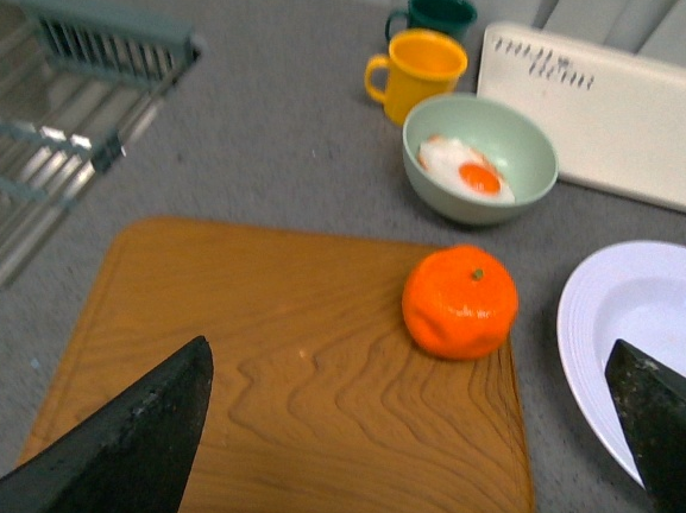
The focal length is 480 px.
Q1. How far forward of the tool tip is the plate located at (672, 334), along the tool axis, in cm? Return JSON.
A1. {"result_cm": 22.2}

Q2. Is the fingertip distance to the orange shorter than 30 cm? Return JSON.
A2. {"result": true}

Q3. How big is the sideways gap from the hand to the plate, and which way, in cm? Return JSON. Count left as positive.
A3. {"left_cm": -23.9}

